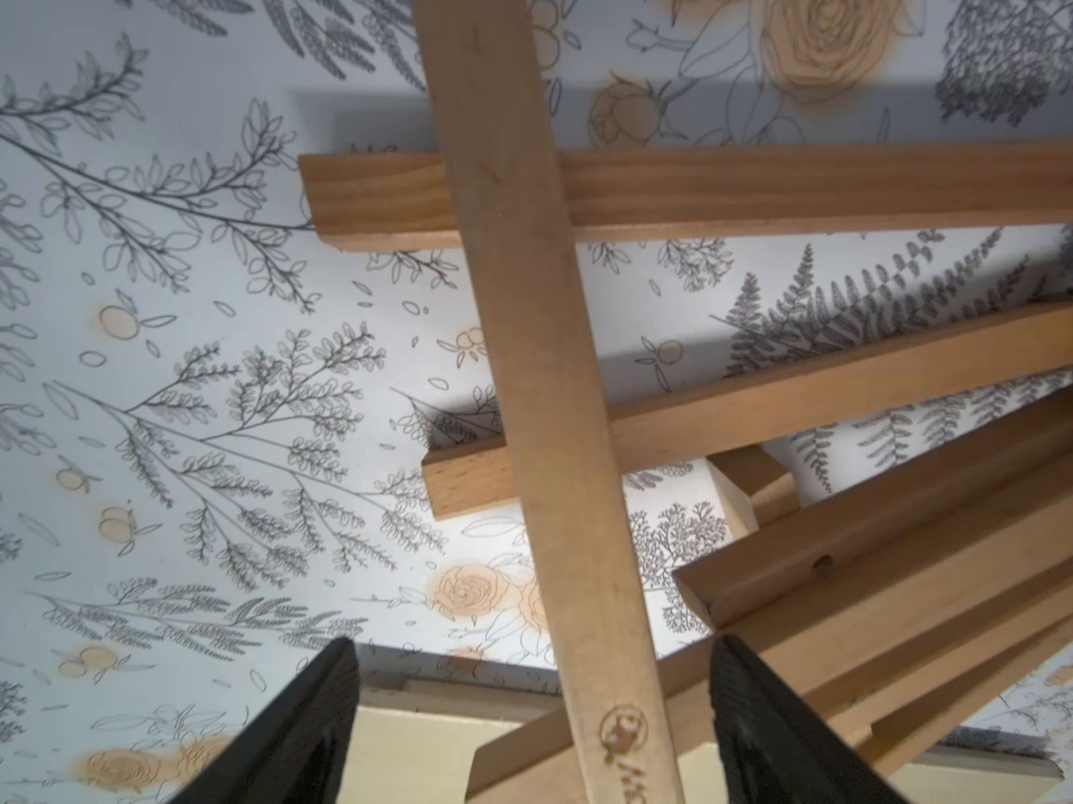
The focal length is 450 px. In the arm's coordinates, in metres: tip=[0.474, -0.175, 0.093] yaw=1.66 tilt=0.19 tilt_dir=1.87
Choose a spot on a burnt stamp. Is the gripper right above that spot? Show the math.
Burnt stamp: at (624, 732)
Going straight down, the gripper lands at: (498, 496)
Offset right in the picture ≈ 0.017 m
Offset up in the picture ≈ -0.011 m
Picture right, in the arm's axes = (cos(yaw), sin(yaw)) = (cos(1.66), sin(1.66)) = (-0.089, 0.996)
Picture up, in the arm's axes = (-sin(yaw), cos(yaw)) = (-0.996, -0.089)
Move = offset right * picture right + offset up * picture up = 0.017 * (-0.089, 0.996) + (-0.011) * (-0.996, -0.089) = (0.009, 0.018) m
Goal = tip + move = (0.474, -0.175) + (0.009, 0.018) = (0.483, -0.157) m
Length of the move = sqrt(0.009^2 + 0.018^2) = 0.02012 m
Lined up (within 0.02 m)? 0.02012 >= 0.02, so no
